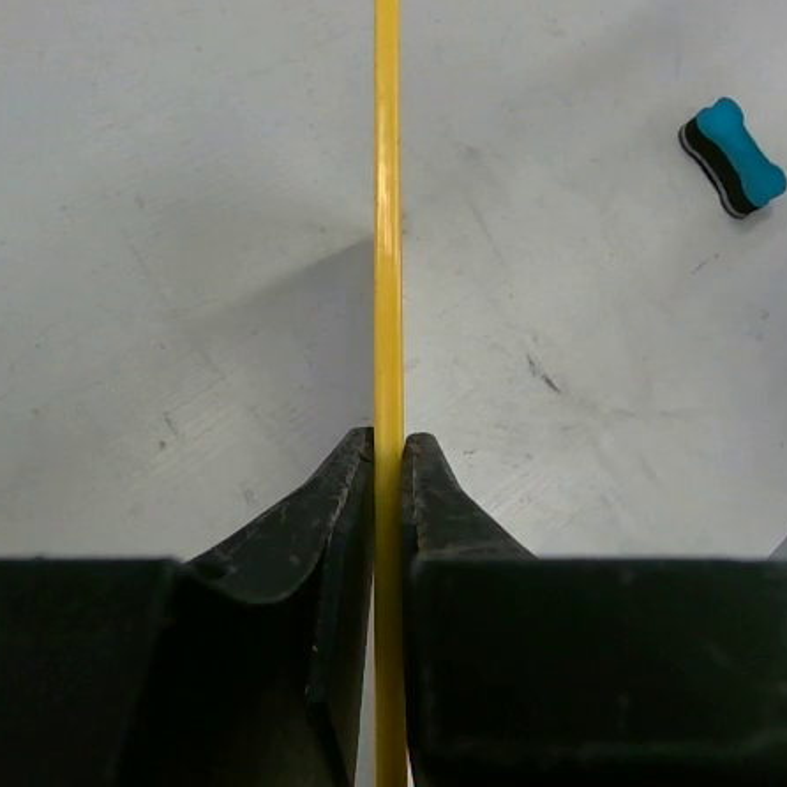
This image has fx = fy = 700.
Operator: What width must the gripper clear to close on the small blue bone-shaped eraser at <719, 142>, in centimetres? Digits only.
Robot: 3.4
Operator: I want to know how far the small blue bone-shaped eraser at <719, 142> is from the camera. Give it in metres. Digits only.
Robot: 0.427
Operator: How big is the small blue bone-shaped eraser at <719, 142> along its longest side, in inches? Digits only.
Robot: 2.8
